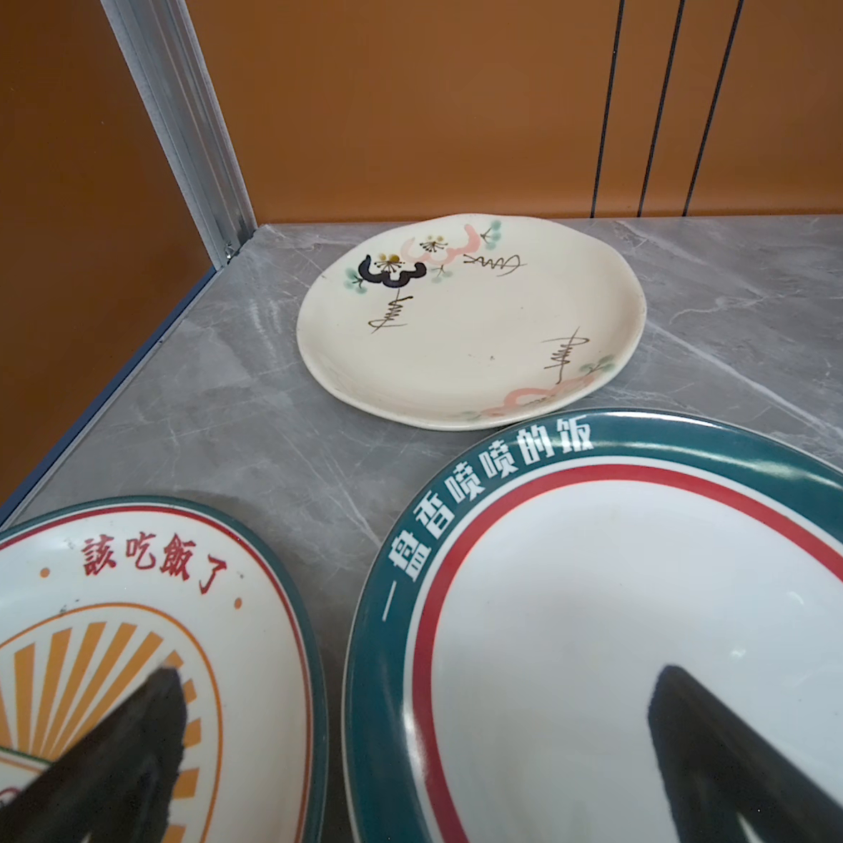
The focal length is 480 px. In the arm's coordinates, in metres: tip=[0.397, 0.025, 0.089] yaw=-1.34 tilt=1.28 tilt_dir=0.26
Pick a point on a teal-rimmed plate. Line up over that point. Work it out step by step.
Teal-rimmed plate: pixel (616, 549)
Going straight down, the gripper lands at: (437, 784)
Gap right in the picture ≈ 0.073 m
Gap up in the picture ≈ 0.070 m
Picture right, in the arm's axes = (cos(yaw), sin(yaw)) = (cos(-1.34), sin(-1.34)) = (0.229, -0.973)
Picture up, in the arm's axes = (-sin(yaw), cos(yaw)) = (0.973, 0.229)
Move = gap right × picture right + gap up × picture up = 0.073 × (0.229, -0.973) + 0.070 × (0.973, 0.229) = (0.085, -0.055) m
New position = tip + move = (0.397, 0.025) + (0.085, -0.055) = (0.482, -0.030) m
Distance to move = √(0.085² + (-0.055)²) = 0.101 m
Lined up before the move (within 0.02 m)? 0.101 ≥ 0.02, so no
